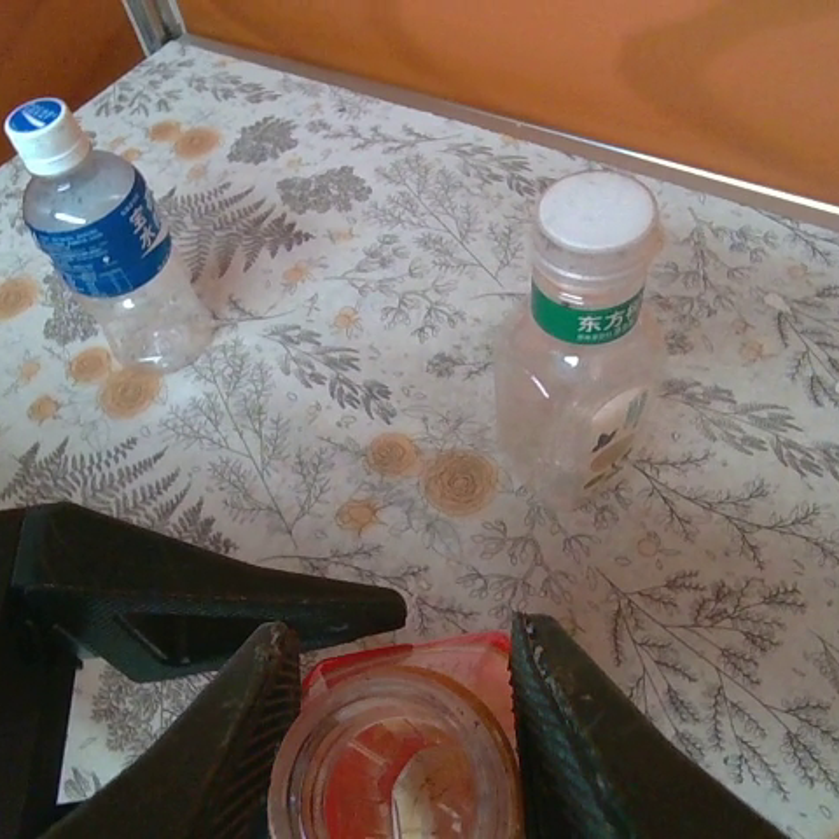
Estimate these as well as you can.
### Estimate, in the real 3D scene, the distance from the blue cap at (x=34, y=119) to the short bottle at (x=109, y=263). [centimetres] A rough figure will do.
7 centimetres

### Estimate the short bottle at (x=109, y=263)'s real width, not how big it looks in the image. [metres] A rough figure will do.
0.06 metres

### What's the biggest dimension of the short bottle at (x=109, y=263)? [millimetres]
161 millimetres

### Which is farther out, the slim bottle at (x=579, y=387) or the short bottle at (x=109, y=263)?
the short bottle

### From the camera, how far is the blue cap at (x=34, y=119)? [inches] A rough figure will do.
12 inches

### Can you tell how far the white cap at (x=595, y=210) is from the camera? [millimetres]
219 millimetres

